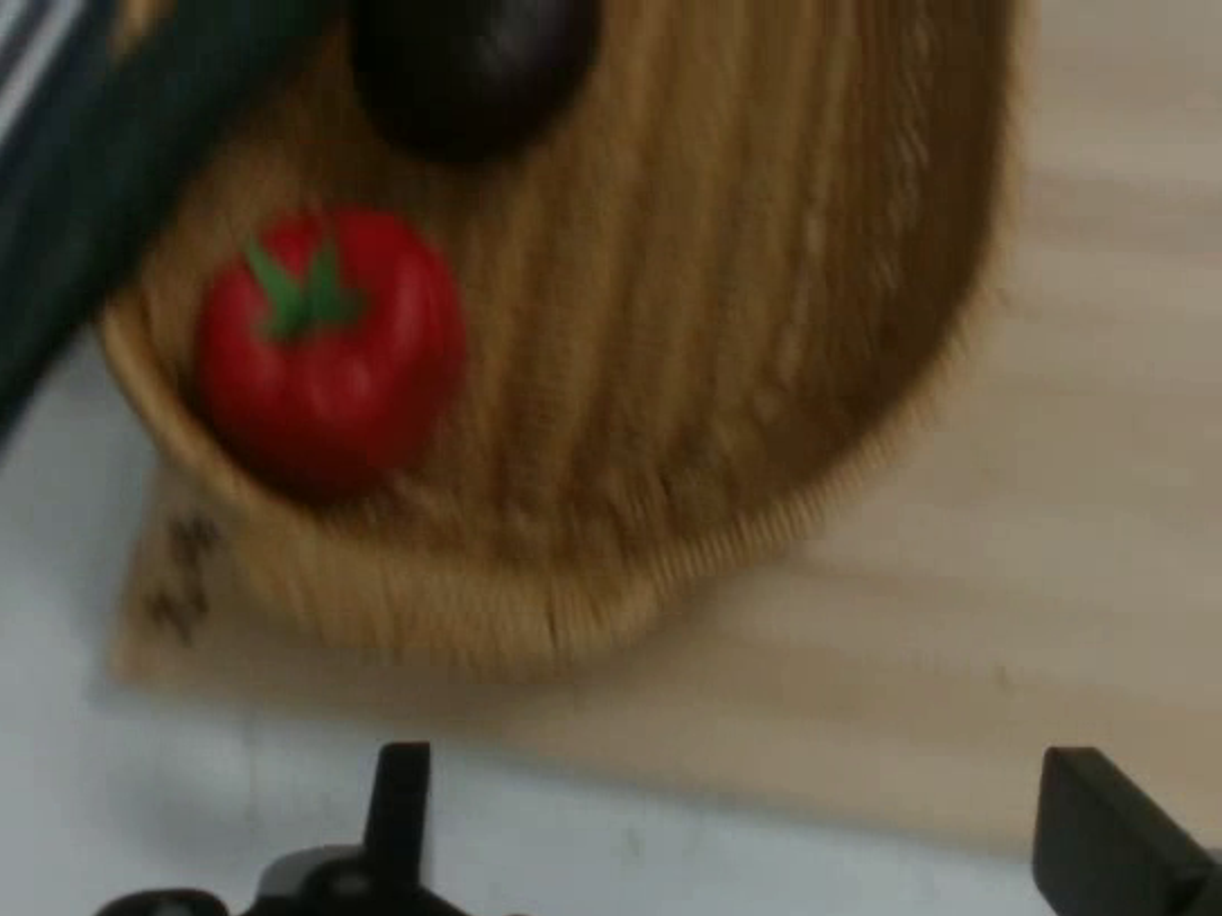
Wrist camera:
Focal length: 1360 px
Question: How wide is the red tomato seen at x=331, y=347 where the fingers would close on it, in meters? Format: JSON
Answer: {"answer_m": 0.083}

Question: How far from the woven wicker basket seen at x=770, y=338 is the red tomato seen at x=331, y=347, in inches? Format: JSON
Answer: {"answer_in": 5.5}

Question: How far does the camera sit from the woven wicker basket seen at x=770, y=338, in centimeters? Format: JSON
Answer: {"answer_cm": 42.8}

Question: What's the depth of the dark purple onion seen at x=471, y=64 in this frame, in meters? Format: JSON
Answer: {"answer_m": 0.410}

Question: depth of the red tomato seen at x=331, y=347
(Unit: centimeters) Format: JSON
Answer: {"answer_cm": 38.6}

